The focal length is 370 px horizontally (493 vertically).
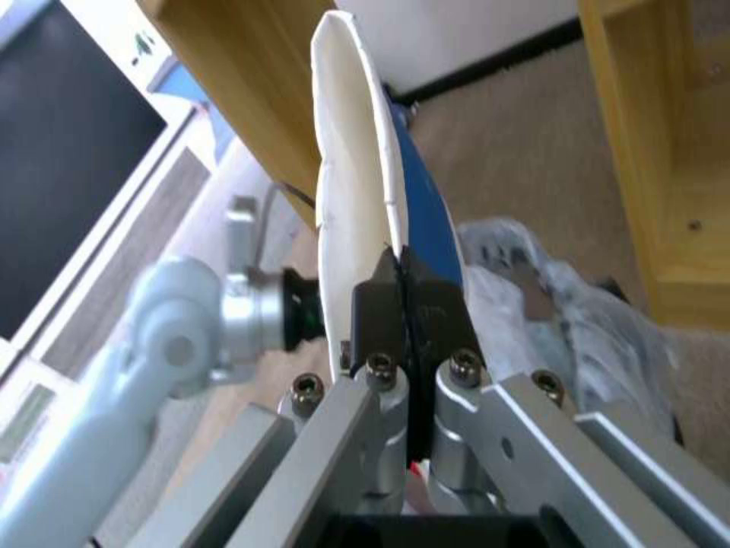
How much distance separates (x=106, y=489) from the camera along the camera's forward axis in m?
0.323

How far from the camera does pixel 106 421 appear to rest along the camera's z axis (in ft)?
1.006

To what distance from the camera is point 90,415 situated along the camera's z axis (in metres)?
0.303

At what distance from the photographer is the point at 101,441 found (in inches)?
12.18

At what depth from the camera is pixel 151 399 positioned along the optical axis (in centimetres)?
31.7

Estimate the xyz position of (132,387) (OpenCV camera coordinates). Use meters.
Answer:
(-0.196, 0.074, 0.307)

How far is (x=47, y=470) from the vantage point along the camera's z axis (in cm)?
30.1

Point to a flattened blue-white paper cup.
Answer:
(357, 175)

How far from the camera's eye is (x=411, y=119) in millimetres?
1481

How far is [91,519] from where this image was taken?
0.326 m
